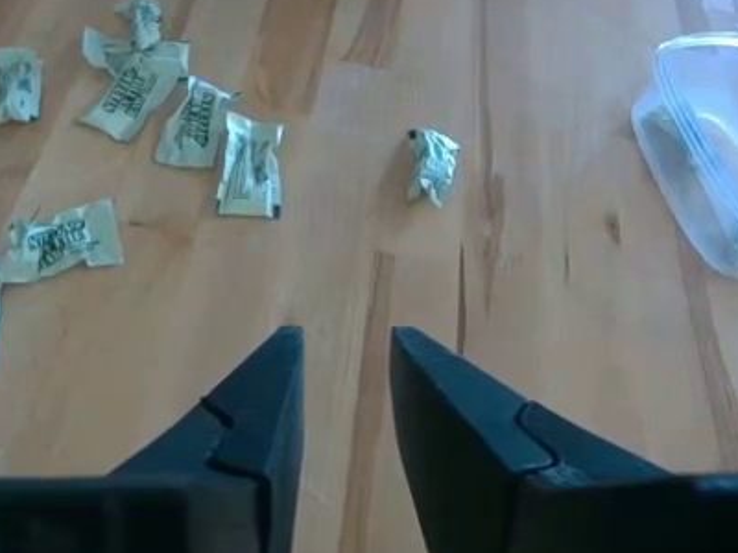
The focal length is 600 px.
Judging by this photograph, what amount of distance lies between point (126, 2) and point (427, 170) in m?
0.212

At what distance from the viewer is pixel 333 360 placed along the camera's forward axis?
26.9 cm

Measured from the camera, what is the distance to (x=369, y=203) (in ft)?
1.030

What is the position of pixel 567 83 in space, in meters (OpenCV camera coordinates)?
(0.123, -0.121, 0.388)

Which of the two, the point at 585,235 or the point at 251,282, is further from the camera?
the point at 585,235

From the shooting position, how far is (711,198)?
1.056 feet

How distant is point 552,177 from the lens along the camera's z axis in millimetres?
347

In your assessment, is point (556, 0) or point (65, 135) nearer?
point (65, 135)

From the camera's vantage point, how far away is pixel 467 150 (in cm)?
34.5

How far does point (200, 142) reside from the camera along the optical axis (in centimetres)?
30.6

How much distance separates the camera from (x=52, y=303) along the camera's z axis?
253 mm

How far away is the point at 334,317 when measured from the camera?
0.279 meters

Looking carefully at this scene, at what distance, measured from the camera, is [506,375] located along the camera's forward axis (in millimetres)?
284

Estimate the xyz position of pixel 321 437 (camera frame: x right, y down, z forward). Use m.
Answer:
(-0.020, 0.067, 0.252)

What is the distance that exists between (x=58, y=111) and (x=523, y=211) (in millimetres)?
255

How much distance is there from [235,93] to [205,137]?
40 mm

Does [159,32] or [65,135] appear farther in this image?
[159,32]

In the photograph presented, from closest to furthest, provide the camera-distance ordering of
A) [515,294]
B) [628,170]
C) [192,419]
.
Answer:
[192,419], [515,294], [628,170]

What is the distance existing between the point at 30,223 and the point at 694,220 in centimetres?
33.9

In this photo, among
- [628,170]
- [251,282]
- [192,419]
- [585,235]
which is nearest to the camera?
[192,419]

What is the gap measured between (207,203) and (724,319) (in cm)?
26.7

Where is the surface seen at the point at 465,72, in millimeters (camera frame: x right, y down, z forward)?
(59, -126, 375)

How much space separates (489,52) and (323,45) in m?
0.107
